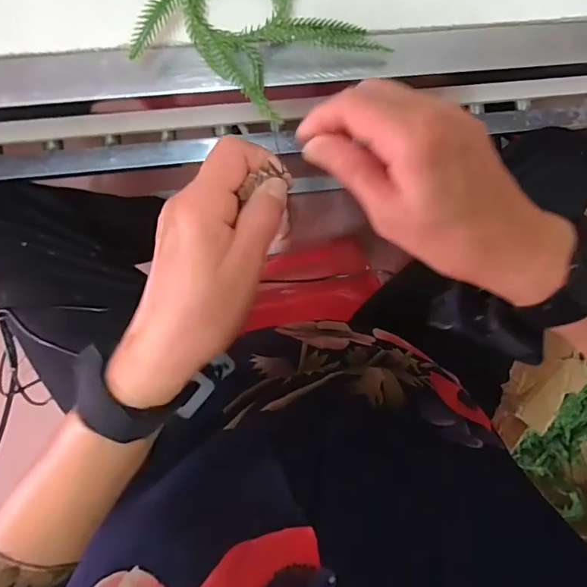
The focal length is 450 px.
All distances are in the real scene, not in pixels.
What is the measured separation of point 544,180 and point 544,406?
324mm

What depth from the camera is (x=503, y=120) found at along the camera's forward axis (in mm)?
493

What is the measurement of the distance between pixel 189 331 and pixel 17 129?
397 mm

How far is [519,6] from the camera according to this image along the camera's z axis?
276 millimetres

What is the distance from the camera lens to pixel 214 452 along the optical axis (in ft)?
0.925

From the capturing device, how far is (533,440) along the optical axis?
40.73 inches

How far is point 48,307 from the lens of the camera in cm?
51.3

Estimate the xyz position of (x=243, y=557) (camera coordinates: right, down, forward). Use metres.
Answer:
(-0.019, 0.117, 0.214)

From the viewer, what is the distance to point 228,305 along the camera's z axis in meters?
0.236

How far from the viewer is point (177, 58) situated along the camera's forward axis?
0.299 meters

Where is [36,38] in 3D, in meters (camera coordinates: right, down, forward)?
(-0.152, -0.157, 0.285)

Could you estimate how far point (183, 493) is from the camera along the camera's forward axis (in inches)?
10.58

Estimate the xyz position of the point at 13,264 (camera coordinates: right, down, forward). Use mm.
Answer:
(-279, -34, 502)

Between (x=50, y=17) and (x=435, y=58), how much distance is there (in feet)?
0.790

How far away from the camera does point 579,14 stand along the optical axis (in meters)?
0.273
